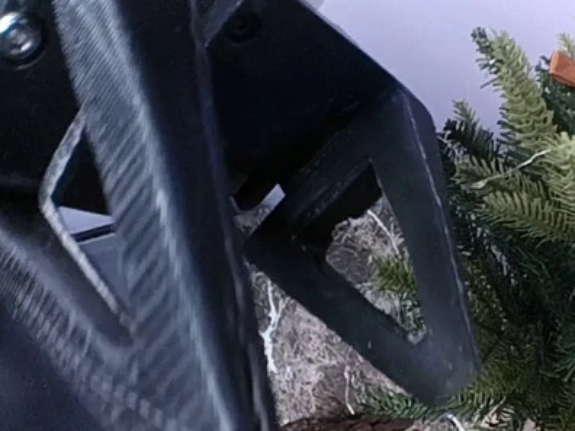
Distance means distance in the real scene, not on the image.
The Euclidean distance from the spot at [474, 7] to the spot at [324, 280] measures 63 centimetres.
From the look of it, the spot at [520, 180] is 17 centimetres from the camera.
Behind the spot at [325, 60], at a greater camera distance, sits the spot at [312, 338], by 43 centimetres.
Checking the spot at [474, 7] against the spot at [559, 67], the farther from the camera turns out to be the spot at [474, 7].
